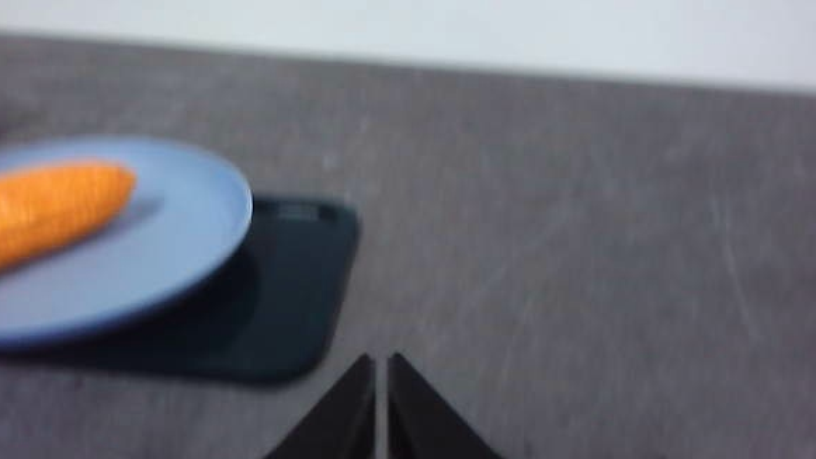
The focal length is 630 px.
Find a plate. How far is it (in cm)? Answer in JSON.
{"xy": [183, 232], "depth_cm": 37.8}
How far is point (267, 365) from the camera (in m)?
0.293
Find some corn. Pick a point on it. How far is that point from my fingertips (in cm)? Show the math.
Where the fingertips would meet: at (382, 373), depth ≈ 12.3 cm
Corn: at (16, 219), depth ≈ 32.6 cm
Ahead = object depth − fingertip depth = 32.6 − 12.3 = 20.3 cm
Right of the fingertips ≈ -18.6 cm
Down from the fingertips ≈ -3.0 cm
Total distance = √(ahead² + right² + down²) = √(20.3² + (-18.6)² + (-3.0)²) = 27.7 cm
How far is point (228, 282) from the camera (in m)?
0.351
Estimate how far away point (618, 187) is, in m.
0.475
